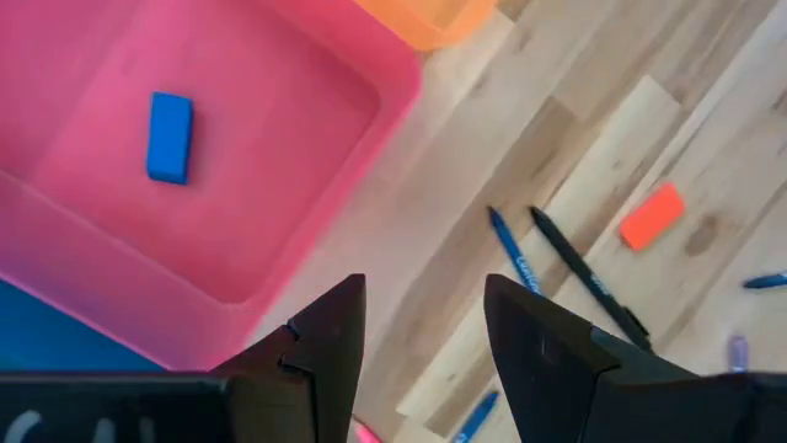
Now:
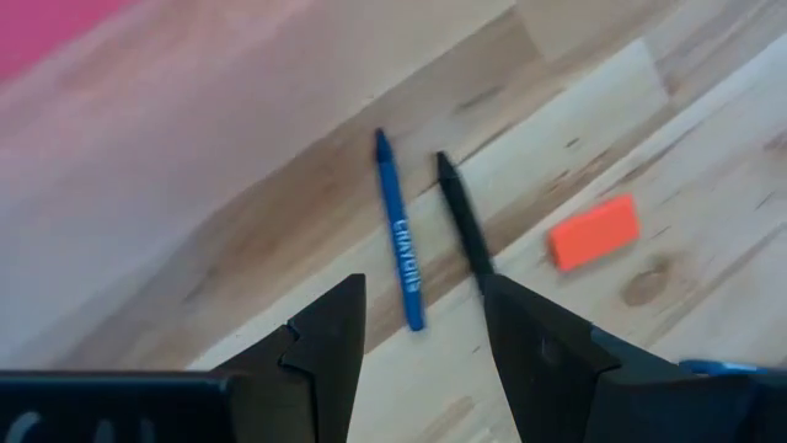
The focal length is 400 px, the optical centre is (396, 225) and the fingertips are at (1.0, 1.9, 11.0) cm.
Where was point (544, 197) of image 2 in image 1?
[606, 207]
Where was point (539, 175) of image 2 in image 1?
[598, 195]
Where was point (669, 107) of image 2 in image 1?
[683, 111]
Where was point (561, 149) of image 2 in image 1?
[609, 172]
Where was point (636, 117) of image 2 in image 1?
[659, 128]
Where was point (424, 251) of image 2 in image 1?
[538, 269]
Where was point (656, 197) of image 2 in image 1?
[690, 176]
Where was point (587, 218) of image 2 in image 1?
[642, 209]
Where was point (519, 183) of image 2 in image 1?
[586, 205]
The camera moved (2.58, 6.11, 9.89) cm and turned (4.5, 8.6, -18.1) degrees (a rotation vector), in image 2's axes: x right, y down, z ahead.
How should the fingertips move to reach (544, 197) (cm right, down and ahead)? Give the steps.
In image 1: (606, 207)
Lens distortion: small
With the camera's turn undone = (606, 207) rotated by (-4.5, -8.6, 18.1) degrees = (527, 291)
Disparity in y = 291 - 197 = 94 px
Pixels from centre = 291 - 225 = 66 px
Depth = (focal length * move down - pixels from centre * move ahead) / disparity = (400 * 6.11 - 66 * 9.89) / 94 = (2444 - 652.74) / 94 = 1791.26 / 94 = 19.1 cm
Right of the camera = (x - centre x) * depth / focal length = (544 - 396) * 19.1 / 400 = 7.1 cm
Down from the camera = (y - centre y) * depth / focal length = (197 - 225) * 19.1 / 400 = -1.3 cm
From the fingertips = (right, down, depth) - fingertips = (7.1, -1.3, 19.1) - (1.0, 1.9, 11.0) = (6.1, -3.2, 8.1) cm
Between the fingers? no
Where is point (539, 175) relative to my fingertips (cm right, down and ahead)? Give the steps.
In image 1: (598, 195)
Lens distortion: small
With the camera's turn undone = (598, 195) rotated by (-4.5, -8.6, 18.1) degrees = (523, 278)
Disparity in y = 278 - 175 = 103 px
Pixels from centre = 278 - 225 = 53 px
Depth = (focal length * move down - pixels from centre * move ahead) / disparity = (400 * 6.11 - 53 * 9.89) / 103 = (2444 - 524.17) / 103 = 1919.83 / 103 = 18.6 cm
Right of the camera = (x - centre x) * depth / focal length = (539 - 396) * 18.6 / 400 = 6.6 cm
Down from the camera = (y - centre y) * depth / focal length = (175 - 225) * 18.6 / 400 = -2.3 cm
From the fingertips = (right, down, depth) - fingertips = (6.6, -2.3, 18.6) - (1.0, 1.9, 11.0) = (5.6, -4.2, 7.6) cm
Between the fingers? no
